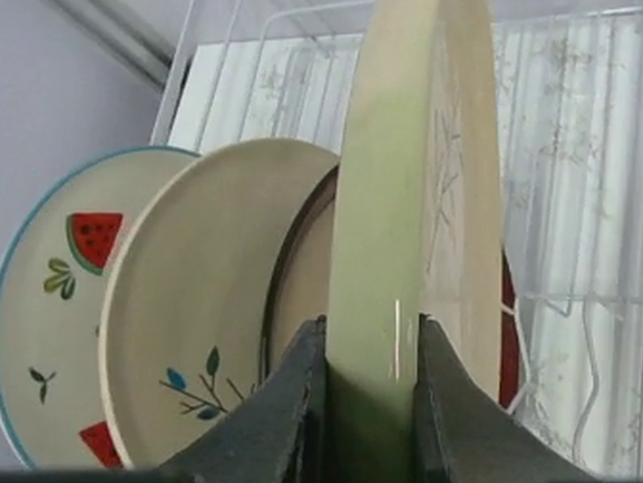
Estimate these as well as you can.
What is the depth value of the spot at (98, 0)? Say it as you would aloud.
Sixty centimetres
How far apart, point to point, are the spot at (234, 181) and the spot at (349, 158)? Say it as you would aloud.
Twenty-five centimetres
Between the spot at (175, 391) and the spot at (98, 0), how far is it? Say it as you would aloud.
Thirty-eight centimetres
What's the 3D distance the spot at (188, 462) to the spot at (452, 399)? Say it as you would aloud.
Four centimetres
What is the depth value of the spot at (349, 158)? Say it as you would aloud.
Twelve centimetres
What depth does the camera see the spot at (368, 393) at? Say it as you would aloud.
Eleven centimetres
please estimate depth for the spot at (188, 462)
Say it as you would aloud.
Eight centimetres
